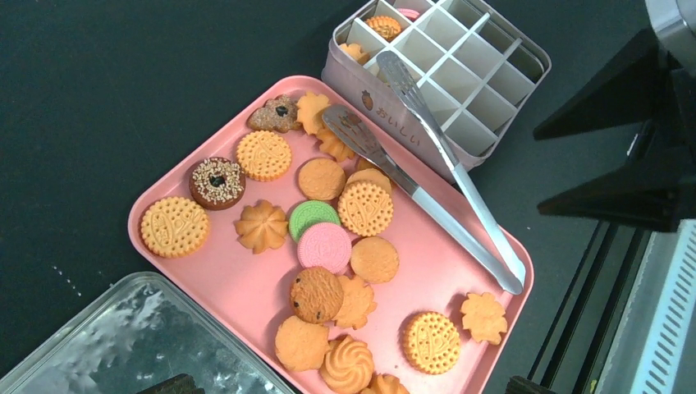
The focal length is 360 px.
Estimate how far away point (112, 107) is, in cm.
30.4
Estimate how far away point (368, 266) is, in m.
0.300
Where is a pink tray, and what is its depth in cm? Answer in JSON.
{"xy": [235, 282], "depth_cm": 27.7}
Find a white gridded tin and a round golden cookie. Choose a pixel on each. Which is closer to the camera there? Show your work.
White gridded tin: pixel (479, 66), depth: about 37.1 cm
Round golden cookie: pixel (175, 223), depth: about 27.1 cm
Depths: 27.1 < 37.1
Closer to the camera: round golden cookie
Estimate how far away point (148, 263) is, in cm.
27.0
